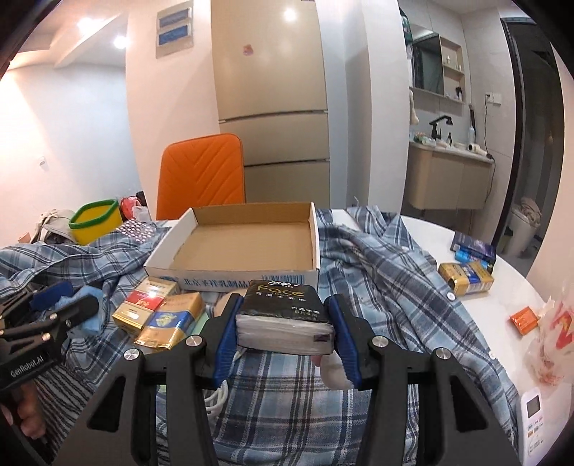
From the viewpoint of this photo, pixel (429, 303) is 191 millimetres away.
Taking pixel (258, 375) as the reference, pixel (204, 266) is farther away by 143 millimetres.
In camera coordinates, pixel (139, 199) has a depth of 2459 millimetres.
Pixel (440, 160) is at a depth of 1023 millimetres.
